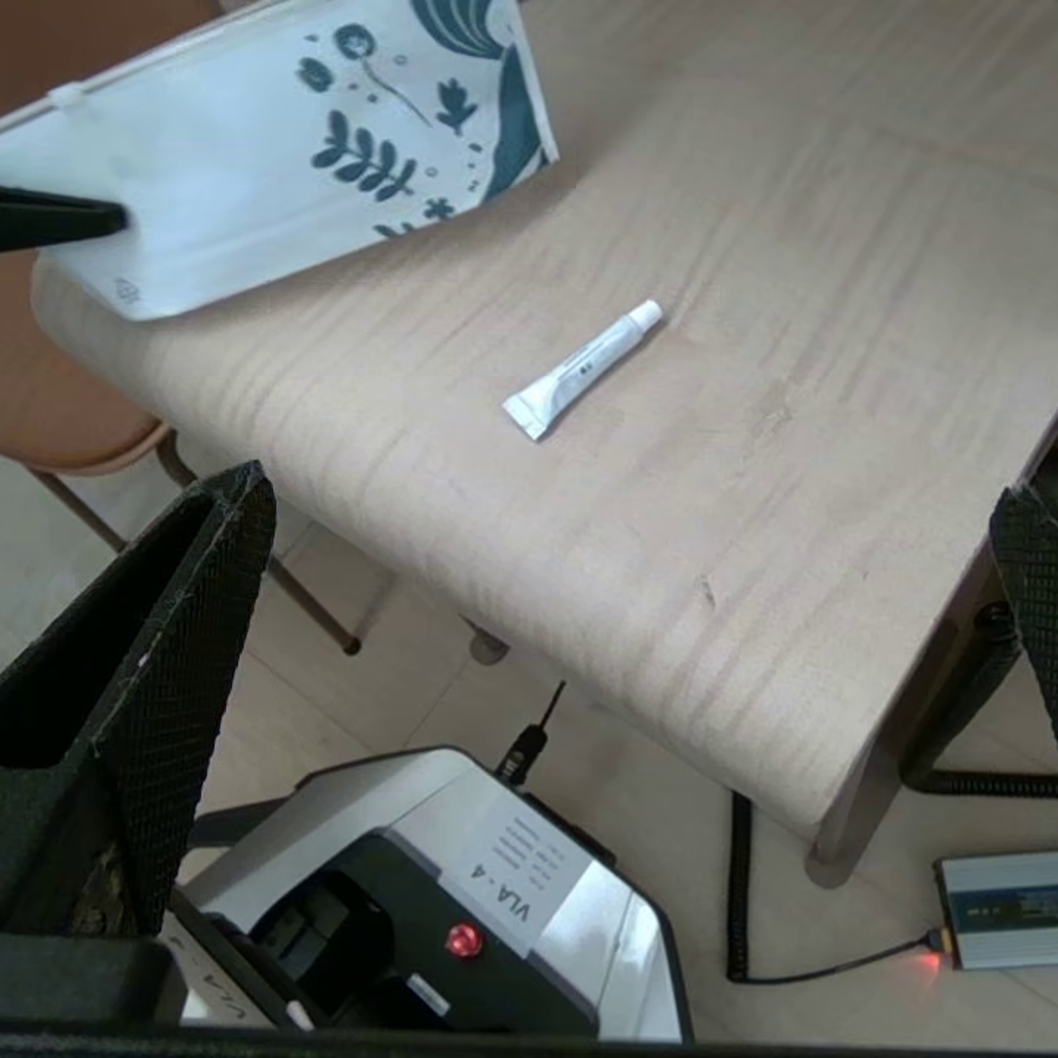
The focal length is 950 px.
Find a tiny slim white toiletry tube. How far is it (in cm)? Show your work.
Location: (535, 406)
Opposite edges: (518, 423), (648, 300)
Size in the image = sqrt((648 - 518)**2 + (423 - 300)**2) = 179 px
Actual size ~ 7.3 cm
Depth = focal length * actual size / size in the image = 950 * 7.3 / 179 = 38.7 cm
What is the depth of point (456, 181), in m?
0.42
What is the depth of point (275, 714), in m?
1.21
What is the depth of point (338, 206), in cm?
41.5
